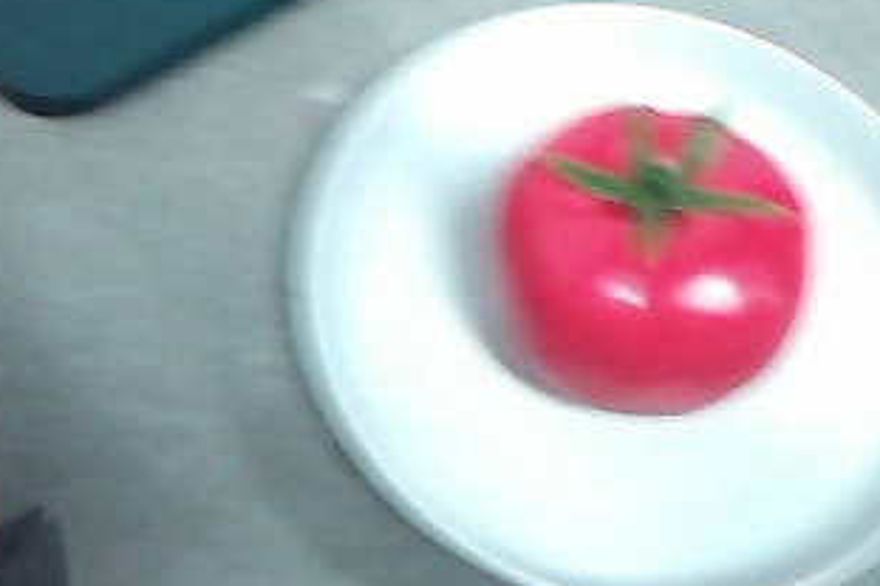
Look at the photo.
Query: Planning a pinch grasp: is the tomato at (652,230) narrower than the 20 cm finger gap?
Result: yes
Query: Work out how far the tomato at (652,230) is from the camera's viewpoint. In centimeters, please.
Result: 29.9 cm
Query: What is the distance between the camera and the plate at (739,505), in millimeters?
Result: 332 mm
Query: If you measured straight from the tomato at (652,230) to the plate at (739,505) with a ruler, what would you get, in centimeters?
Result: 8.2 cm
